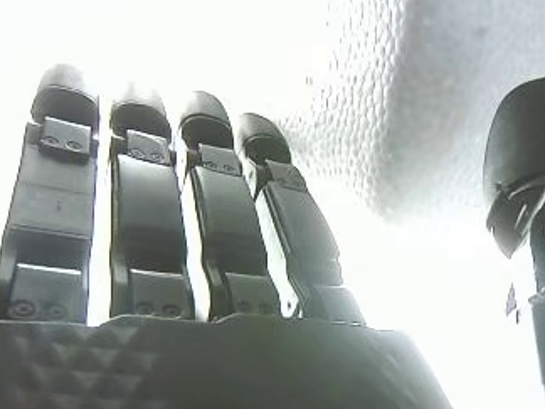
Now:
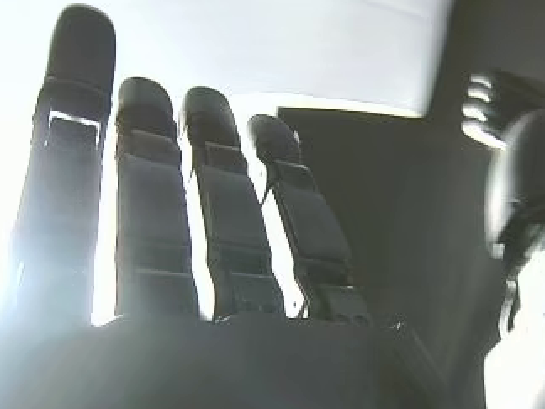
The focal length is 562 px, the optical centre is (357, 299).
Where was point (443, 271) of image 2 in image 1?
out of view
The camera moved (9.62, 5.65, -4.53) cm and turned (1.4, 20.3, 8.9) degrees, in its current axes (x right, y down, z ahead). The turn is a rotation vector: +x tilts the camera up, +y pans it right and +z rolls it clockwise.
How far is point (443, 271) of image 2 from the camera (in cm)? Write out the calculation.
Match in image 1: out of view, so can't triangulate
Estimated depth ~ 102.3 cm
